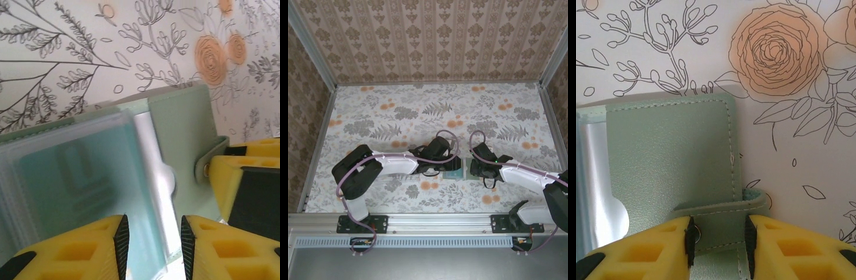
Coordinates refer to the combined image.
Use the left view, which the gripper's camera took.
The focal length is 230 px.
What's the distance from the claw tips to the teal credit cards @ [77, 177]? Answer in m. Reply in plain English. The teal credit cards @ [77, 177] is located 0.042 metres from the end effector's fingertips.
